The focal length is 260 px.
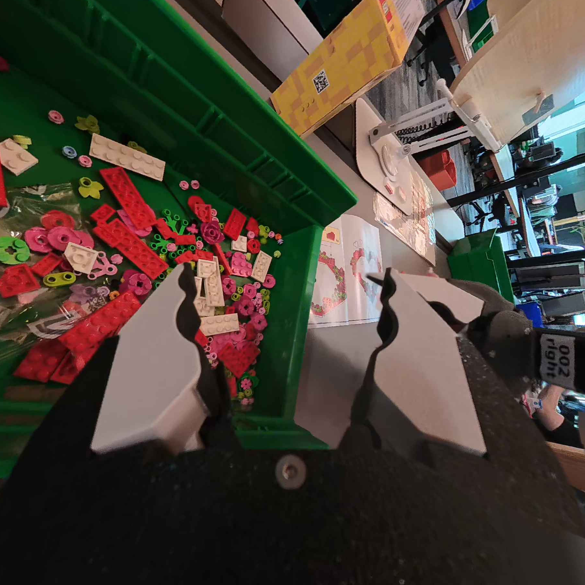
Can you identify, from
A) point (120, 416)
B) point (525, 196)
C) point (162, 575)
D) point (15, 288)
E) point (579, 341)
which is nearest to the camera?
point (162, 575)

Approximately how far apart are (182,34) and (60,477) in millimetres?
198

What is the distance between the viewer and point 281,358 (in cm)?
24.4

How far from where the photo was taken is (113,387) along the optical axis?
0.07 metres

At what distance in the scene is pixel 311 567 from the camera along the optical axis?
0.129 feet

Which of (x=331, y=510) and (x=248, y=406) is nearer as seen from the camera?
(x=331, y=510)

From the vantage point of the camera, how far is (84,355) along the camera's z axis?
0.537 ft

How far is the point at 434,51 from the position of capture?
1.39 m

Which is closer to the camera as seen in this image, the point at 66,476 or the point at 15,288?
the point at 66,476

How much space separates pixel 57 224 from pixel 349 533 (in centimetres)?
21.8

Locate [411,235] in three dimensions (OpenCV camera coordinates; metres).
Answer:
(0.270, -0.130, 0.597)

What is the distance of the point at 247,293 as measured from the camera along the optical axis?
26.1 cm

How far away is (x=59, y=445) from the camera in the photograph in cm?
5.6

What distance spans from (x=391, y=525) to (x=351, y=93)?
1.103 feet

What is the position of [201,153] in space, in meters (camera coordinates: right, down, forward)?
(-0.074, -0.113, 0.208)

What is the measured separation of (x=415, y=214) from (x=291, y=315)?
0.52 meters

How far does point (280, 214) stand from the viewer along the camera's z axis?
27.0cm

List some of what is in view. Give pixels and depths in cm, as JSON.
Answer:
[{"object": "yellow box", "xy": [340, 61], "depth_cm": 26.1}]
